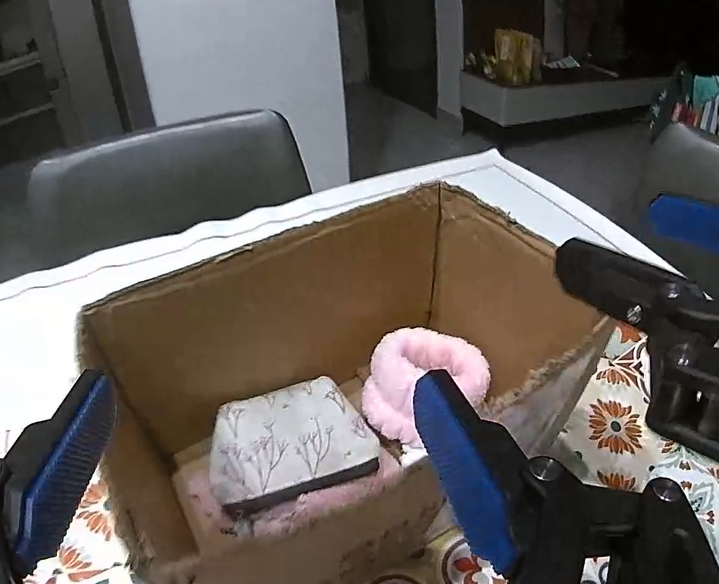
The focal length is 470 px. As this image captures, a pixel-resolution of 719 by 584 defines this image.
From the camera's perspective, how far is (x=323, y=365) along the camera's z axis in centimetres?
32.0

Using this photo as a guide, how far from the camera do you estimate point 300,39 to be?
3.936ft

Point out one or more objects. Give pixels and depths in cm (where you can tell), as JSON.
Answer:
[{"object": "pink cloth", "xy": [307, 504]}, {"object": "floral grey pouch", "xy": [292, 443], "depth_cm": 26.1}, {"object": "open cardboard box", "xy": [292, 284], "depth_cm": 26.4}, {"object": "fluffy pink band", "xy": [410, 367]}]

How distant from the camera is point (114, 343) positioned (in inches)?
8.59

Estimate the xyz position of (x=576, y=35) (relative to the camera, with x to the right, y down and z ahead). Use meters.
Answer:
(1.375, -1.439, 2.252)

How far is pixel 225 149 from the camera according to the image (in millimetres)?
545

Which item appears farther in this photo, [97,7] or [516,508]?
[97,7]

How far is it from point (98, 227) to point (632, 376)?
0.60 metres

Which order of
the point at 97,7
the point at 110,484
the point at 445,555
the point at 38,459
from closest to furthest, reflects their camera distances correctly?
1. the point at 38,459
2. the point at 110,484
3. the point at 445,555
4. the point at 97,7

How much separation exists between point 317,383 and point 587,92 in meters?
2.70

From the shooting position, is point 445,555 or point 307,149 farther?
point 307,149

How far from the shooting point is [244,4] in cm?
106.9

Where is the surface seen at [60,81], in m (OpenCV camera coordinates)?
(-0.921, -0.667, 1.139)

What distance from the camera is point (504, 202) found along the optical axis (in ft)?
1.86

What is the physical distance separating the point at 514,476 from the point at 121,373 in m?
0.22

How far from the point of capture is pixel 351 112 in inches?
115.08

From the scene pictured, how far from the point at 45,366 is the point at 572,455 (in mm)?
452

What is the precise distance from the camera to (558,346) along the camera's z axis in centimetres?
24.9
